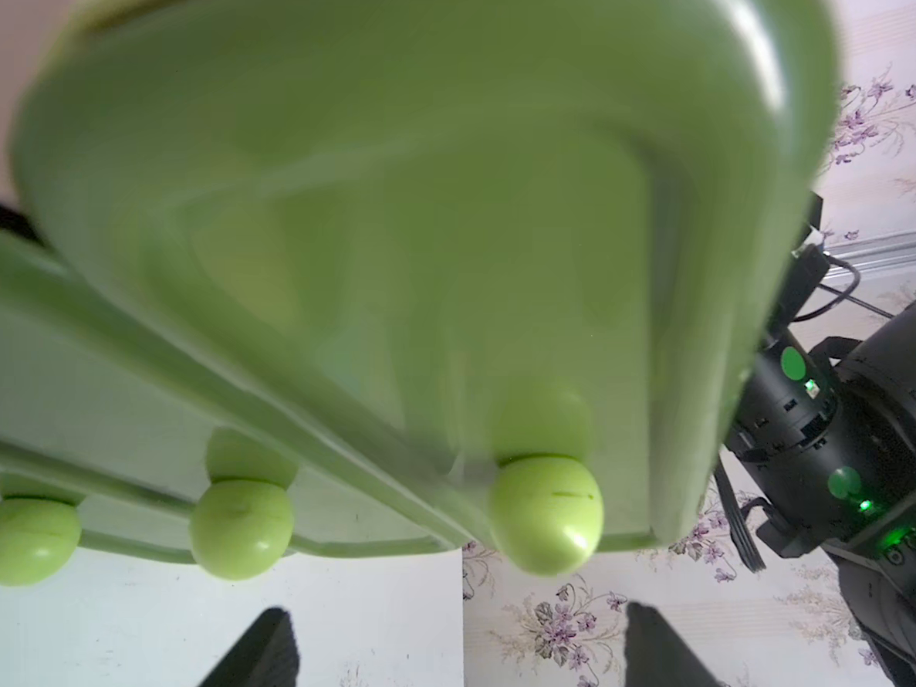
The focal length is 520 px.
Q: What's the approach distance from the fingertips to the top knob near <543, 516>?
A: 1 cm or so.
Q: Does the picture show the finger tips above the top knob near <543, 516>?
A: No.
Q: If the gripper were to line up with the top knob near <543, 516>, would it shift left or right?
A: Right.
